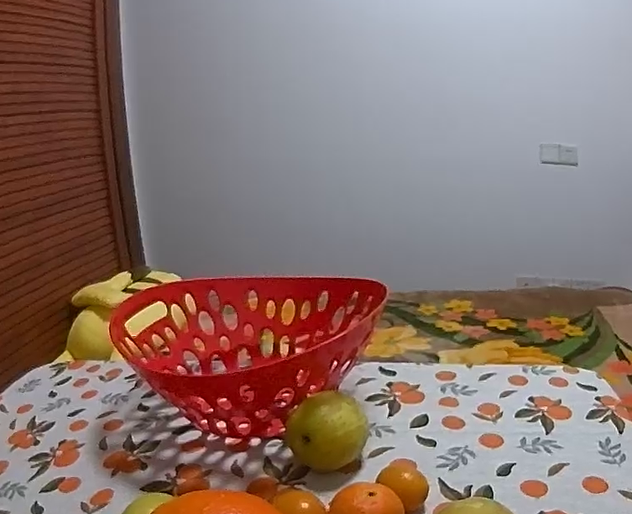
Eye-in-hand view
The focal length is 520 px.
the depth at point (207, 88)? (in centimeters) Roughly is fine. Don't use digits.
Two hundred twenty-nine centimetres
Not the pixel distance, the real one: how far is the empty red perforated basket seen at (241, 349) from point (564, 179)? (in centimeters) Roughly is fine. Don't use digits.
One hundred ninety-seven centimetres
How far away does the empty red perforated basket seen at (241, 349) sit from the point where this was shot? (in centimeters) Roughly is fine. Don't use digits.
Fifty-five centimetres
Which is the more distant of point (501, 11) and point (154, 140)?
Point (154, 140)
How much more distant from the viewpoint is point (205, 230) than point (564, 179)? (in centimeters) Roughly is fine. Don't use digits.
Forty centimetres
What's the camera's distance to point (208, 72)? (in centimeters) Roughly is fine. Don't use digits.
Two hundred twenty-seven centimetres
